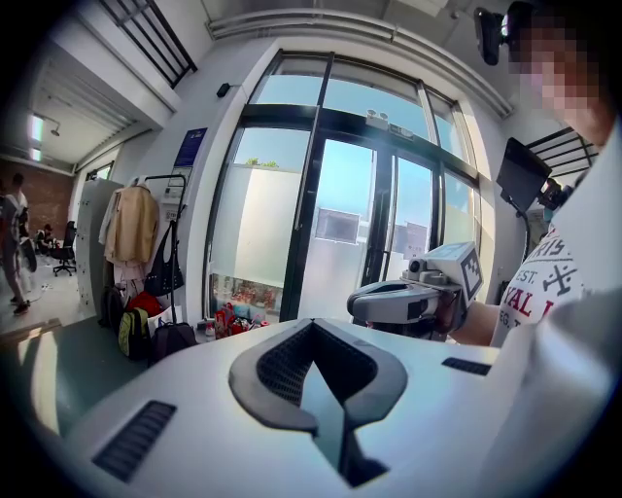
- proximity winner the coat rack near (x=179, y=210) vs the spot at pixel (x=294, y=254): the coat rack near (x=179, y=210)
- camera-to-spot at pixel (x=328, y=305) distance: 1.51 metres
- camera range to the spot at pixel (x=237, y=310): 1.64 metres
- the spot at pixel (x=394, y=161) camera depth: 1.48 metres
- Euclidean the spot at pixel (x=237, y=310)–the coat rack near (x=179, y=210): 1.30 metres
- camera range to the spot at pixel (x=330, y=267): 1.51 metres
